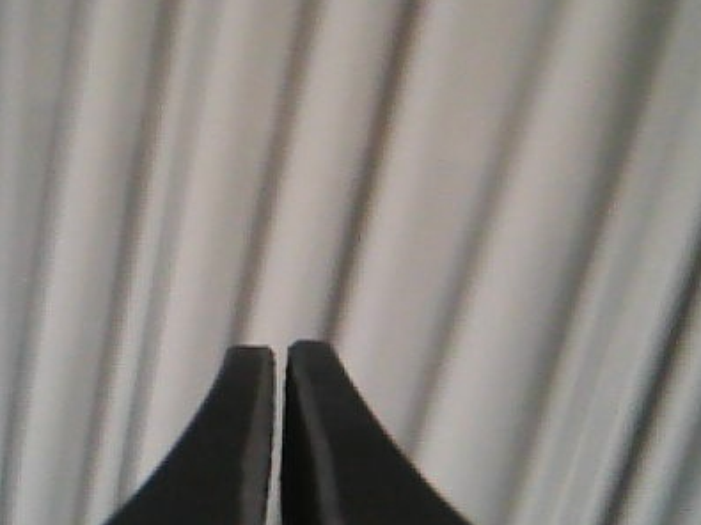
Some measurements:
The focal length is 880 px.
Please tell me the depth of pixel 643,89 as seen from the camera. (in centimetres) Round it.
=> 99 centimetres
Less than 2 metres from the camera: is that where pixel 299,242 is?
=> yep
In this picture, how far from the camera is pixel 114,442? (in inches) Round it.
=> 42 inches
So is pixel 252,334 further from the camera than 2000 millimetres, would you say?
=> nope
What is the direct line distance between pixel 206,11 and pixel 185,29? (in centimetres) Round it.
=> 3 centimetres
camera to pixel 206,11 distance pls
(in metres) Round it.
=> 0.88 metres
